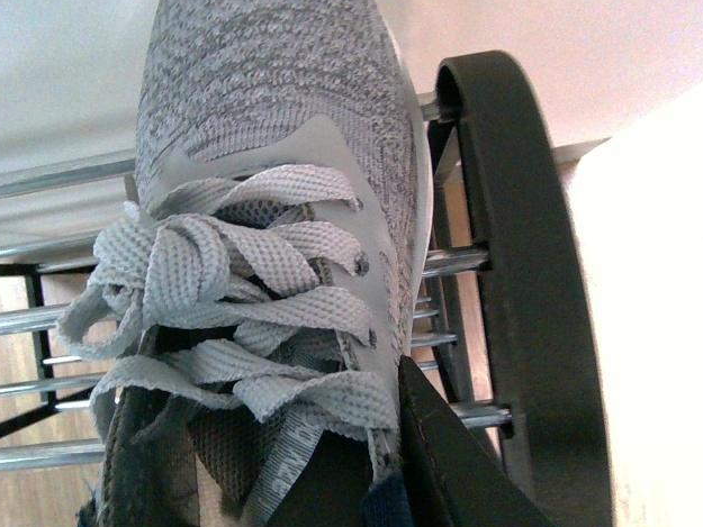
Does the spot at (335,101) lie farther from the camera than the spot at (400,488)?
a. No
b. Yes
b

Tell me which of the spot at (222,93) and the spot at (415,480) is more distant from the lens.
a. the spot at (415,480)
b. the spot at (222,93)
b

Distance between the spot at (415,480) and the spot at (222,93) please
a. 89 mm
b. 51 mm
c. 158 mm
a

